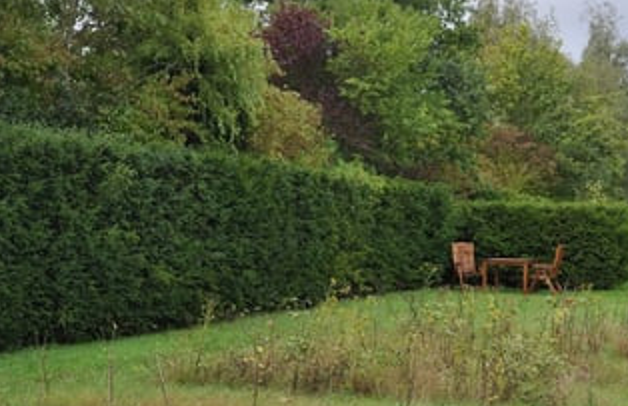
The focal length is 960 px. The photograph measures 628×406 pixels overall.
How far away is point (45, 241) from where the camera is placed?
11018 mm

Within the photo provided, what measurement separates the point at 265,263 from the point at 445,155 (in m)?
10.8

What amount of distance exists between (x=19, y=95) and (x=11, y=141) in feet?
9.79

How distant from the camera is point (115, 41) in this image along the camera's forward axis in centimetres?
1519

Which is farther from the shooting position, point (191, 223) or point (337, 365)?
point (191, 223)

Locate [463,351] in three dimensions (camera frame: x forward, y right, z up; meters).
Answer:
(7.84, 1.23, -1.22)

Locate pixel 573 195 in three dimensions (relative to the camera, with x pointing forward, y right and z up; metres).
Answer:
(27.91, 7.63, 0.23)

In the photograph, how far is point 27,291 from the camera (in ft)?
35.4

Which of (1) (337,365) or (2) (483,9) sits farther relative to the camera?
(2) (483,9)

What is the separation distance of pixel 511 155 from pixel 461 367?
65.9ft

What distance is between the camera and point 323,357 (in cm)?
786

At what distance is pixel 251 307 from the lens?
14514mm

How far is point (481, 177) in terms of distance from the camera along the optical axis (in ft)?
82.5

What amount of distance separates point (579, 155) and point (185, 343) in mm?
19933

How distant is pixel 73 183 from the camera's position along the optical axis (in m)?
11.4

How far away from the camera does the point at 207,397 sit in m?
7.28

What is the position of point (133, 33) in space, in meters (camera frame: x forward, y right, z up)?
(15.10, -2.74, 2.58)

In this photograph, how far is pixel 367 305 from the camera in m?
12.3

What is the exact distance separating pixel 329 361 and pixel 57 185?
15.7 feet

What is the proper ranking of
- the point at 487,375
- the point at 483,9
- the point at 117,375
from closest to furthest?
the point at 487,375 < the point at 117,375 < the point at 483,9

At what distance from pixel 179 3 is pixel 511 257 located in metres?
9.22

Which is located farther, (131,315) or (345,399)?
(131,315)

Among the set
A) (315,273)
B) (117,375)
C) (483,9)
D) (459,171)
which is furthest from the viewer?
(483,9)
